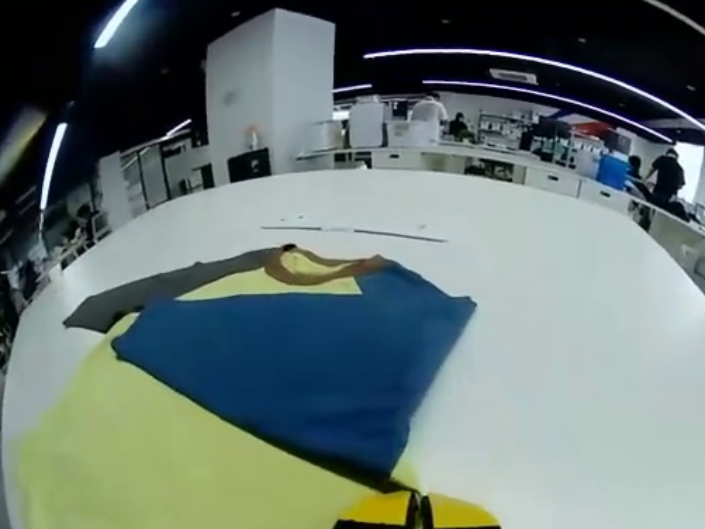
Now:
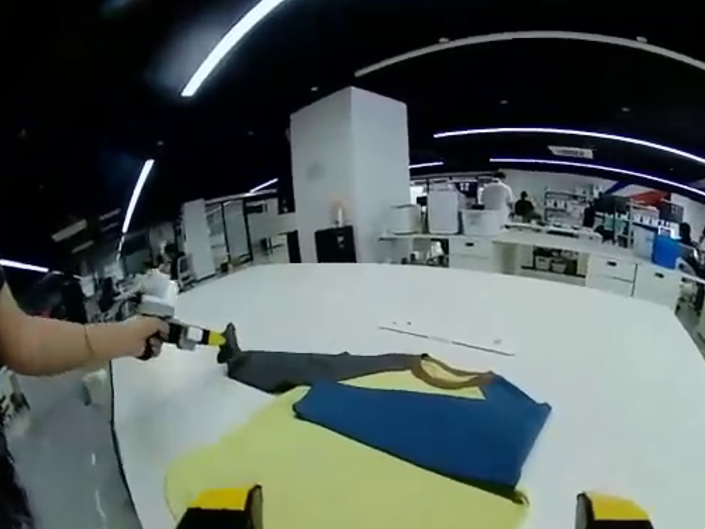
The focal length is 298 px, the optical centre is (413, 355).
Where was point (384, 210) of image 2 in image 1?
[303, 129]
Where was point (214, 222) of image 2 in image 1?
[131, 174]
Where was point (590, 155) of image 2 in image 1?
[533, 81]
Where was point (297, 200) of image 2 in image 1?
[211, 131]
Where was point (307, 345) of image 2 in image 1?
[170, 263]
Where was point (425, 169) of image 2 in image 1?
[351, 92]
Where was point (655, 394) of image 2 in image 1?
[653, 299]
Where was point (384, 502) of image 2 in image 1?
[196, 520]
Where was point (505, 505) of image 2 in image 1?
hidden
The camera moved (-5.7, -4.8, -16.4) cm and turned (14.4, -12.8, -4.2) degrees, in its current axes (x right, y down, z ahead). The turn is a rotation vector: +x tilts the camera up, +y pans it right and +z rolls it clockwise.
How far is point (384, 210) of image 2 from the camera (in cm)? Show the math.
In image 1: (303, 129)
Lens distortion: too large to triangulate
Depth by eye ≈ 287.8 cm
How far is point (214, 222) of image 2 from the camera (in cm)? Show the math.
In image 1: (131, 174)
Lens distortion: too large to triangulate
Depth by eye ≈ 488.3 cm
